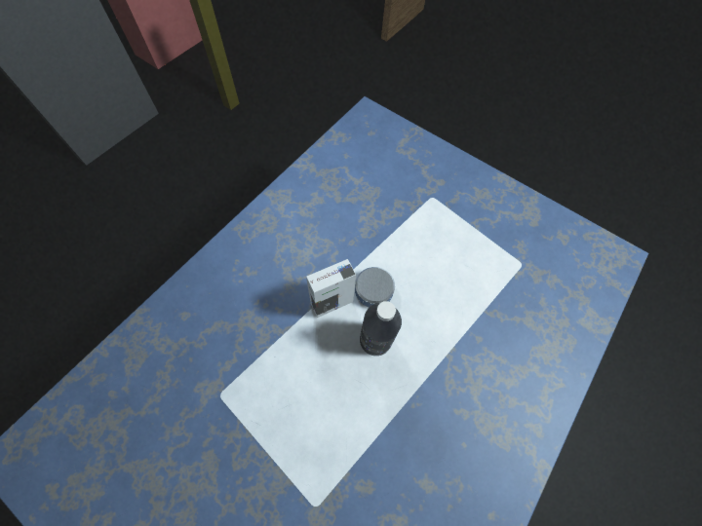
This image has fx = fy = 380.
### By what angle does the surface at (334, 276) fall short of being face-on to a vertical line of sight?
1 degree

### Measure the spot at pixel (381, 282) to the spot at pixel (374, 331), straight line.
17.5 centimetres

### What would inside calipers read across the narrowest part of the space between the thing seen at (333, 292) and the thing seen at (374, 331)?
6.1 centimetres

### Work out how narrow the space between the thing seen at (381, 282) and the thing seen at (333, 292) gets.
1.1 centimetres

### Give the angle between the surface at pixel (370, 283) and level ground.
0 degrees

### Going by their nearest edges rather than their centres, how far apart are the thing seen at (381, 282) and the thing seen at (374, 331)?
3.4 centimetres

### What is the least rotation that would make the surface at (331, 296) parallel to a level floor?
90 degrees

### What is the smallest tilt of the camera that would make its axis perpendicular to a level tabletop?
26 degrees

